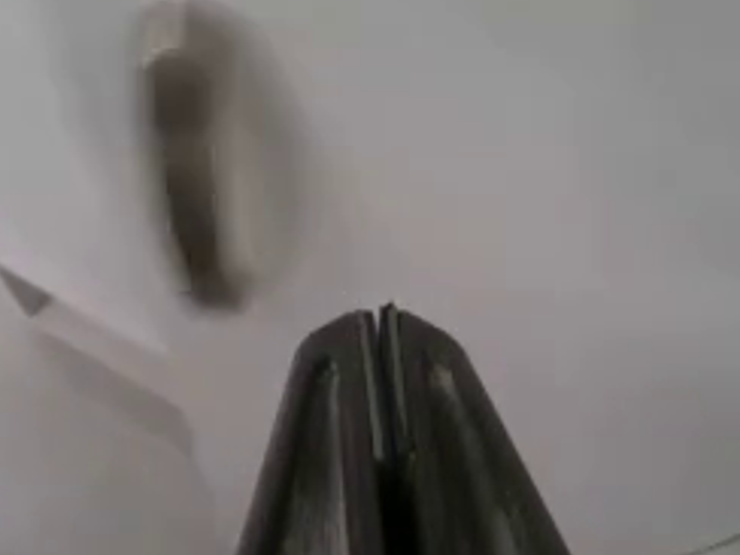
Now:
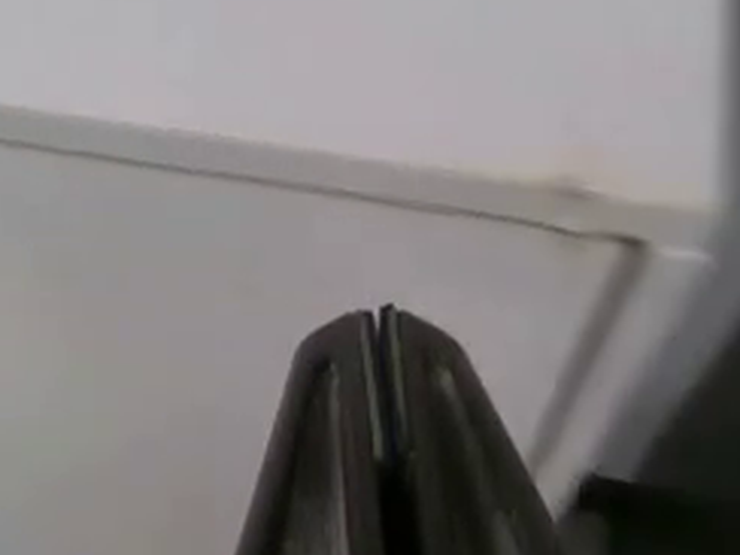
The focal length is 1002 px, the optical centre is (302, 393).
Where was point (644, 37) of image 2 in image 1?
out of view
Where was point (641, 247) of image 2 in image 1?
out of view
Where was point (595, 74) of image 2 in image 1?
out of view
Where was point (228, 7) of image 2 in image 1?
out of view
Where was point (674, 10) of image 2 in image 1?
out of view
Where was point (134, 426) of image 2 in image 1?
out of view
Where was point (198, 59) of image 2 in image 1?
out of view
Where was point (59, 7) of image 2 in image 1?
out of view
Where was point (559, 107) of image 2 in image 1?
out of view
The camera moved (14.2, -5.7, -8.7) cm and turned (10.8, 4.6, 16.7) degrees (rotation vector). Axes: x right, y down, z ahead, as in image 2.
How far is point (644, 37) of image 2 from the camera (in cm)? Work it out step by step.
In image 1: out of view, so can't triangulate
Estimated depth: about 21.9 cm
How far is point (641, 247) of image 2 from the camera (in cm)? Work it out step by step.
In image 1: out of view, so can't triangulate
Estimated depth: about 21.0 cm
